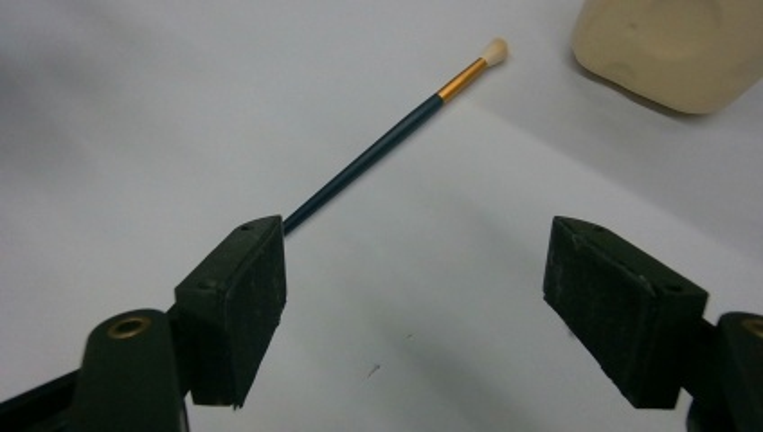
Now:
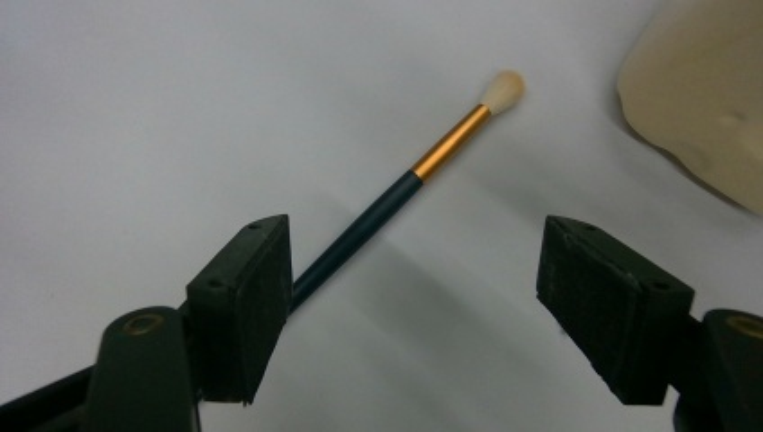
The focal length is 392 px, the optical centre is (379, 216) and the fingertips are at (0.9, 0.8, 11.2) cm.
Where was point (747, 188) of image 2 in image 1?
[663, 86]
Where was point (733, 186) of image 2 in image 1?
[655, 88]
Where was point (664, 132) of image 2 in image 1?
[599, 57]
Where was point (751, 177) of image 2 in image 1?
[660, 74]
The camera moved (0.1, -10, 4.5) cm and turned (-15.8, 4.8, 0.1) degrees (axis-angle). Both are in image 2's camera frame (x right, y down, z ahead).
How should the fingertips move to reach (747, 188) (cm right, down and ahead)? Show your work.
Match in image 1: (663, 86)
Lens distortion: small
Corrected for the turn = (663, 86) rotated by (15.8, -4.8, -0.1) degrees = (650, -38)
Disparity in y = -38 − 188 = -226 px
Pixels from centre = -38 − 216 = -254 px
Depth = (focal length × move down − pixels from centre × move ahead) / disparity = (392 × (-10) − (-254) × 4.5) / (-226) = (-3920 − (-1143)) / (-226) = -2777 / (-226) = 12.3 cm
Right of the camera ≈ 11.7 cm
Down from the camera ≈ -0.9 cm
Offset = (right, down, depth) − fingertips = (11.7, -0.9, 12.3) − (0.9, 0.8, 11.2) = (10.8, -1.7, 1.1) cm
Between the fingers? no
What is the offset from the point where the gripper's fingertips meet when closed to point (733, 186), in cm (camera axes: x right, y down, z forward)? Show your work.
Match in image 1: (655, 88)
Lens distortion: small
Corrected for the turn = (655, 88) rotated by (15.8, -4.8, -0.1) degrees = (642, -36)
Disparity in y = -36 − 186 = -222 px
Pixels from centre = -36 − 216 = -252 px
Depth = (focal length × move down − pixels from centre × move ahead) / disparity = (392 × (-10) − (-252) × 4.5) / (-222) = (-3920 − (-1134)) / (-222) = -2786 / (-222) = 12.5 cm
Right of the camera = (x − centre x) × depth / focal length = (733 − 379) × 12.5 / 392 = 11.3 cm
Down from the camera = (y − centre y) × depth / focal length = (186 − 216) × 12.5 / 392 = -1.0 cm
Offset = (right, down, depth) − fingertips = (11.3, -1.0, 12.5) − (0.9, 0.8, 11.2) = (10.4, -1.8, 1.3) cm
Between the fingers? no
